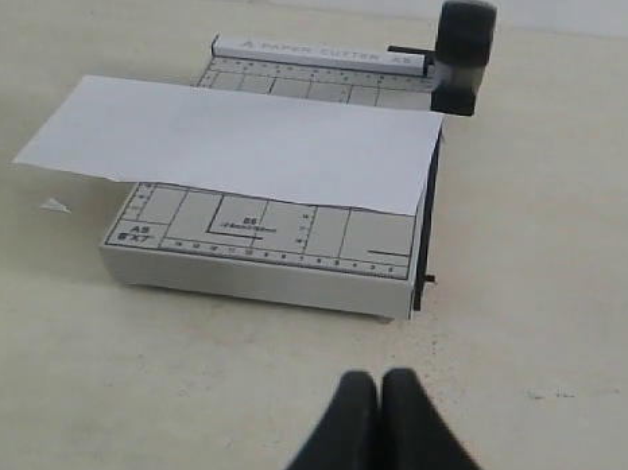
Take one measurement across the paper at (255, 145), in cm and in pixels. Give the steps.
Actual span ≈ 25.7 cm
Endpoints: (46, 123), (429, 164)
Apparent span = √((429 − 46)² + (164 − 123)²) = 385 px
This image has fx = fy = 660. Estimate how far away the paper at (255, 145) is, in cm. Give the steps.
Distance from the camera = focal length × actual span / apparent span = 660 × 25.7 / 385 = 44.1 cm
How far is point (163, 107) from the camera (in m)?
0.463
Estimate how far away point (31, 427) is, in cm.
33.8
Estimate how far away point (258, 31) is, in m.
0.610
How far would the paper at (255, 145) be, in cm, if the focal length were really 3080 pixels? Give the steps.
Distance from the camera = focal length × actual span / apparent span = 3080 × 25.7 / 385 = 205.6 cm
